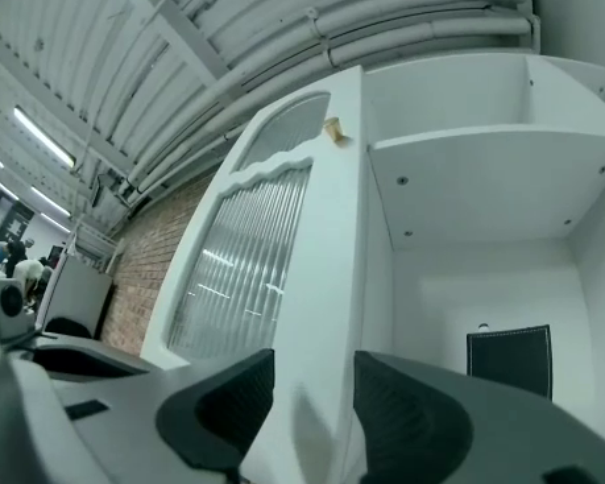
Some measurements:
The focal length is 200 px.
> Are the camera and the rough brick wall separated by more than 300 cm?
No.
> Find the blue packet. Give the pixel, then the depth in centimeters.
I can't see the blue packet here.
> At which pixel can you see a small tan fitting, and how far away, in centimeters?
<331, 128>, 21.7 cm
